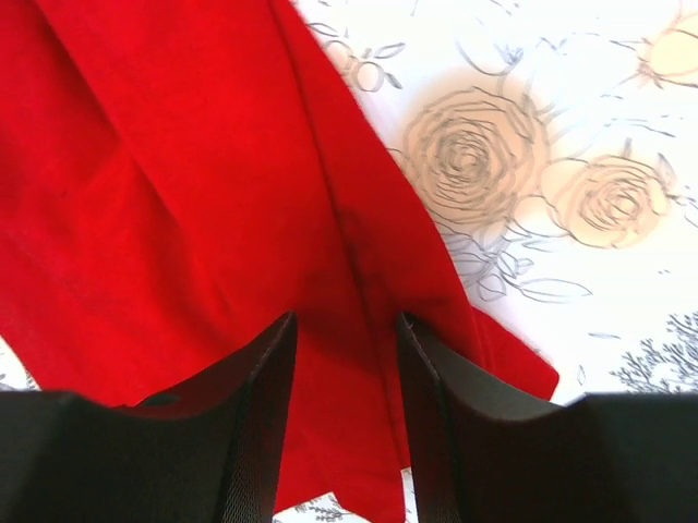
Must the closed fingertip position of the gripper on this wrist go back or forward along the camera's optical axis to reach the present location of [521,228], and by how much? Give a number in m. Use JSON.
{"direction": "back", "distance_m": 0.021}

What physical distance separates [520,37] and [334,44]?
5.0 centimetres

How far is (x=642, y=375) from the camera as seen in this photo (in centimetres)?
13.7

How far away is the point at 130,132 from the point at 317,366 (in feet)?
0.354

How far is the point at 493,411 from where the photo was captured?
0.066 meters

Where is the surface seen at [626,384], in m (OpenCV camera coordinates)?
(0.091, 0.039, 0.140)

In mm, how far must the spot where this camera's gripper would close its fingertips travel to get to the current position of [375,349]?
18

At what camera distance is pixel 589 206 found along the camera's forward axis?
4.74 inches

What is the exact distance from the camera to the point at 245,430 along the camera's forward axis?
0.250 feet

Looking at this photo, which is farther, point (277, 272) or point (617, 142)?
point (277, 272)

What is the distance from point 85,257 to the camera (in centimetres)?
17.5

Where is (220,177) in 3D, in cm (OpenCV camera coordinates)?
(-4.4, -3.0, 14.5)

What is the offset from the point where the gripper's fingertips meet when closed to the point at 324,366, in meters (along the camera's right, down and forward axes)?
(-0.008, 0.020, 0.017)

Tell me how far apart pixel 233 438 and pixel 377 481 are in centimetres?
13.1

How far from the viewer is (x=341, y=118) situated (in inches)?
5.03

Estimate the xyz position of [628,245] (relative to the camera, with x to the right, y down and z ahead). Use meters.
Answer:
(0.080, -0.006, 0.122)

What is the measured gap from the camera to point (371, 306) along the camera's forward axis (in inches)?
5.94

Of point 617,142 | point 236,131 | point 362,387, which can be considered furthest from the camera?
point 362,387

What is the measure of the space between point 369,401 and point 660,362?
0.099 meters

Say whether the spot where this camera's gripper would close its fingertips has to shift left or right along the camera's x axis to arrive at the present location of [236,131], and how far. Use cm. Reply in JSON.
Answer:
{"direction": "left", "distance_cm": 3.5}

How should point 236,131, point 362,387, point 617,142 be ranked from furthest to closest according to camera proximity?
1. point 362,387
2. point 236,131
3. point 617,142

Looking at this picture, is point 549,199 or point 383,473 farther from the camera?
point 383,473

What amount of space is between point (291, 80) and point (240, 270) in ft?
0.224

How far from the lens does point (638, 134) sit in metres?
0.110

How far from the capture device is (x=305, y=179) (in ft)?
0.451

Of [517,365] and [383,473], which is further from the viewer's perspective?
[383,473]

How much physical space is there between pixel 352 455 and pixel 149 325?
0.101 m
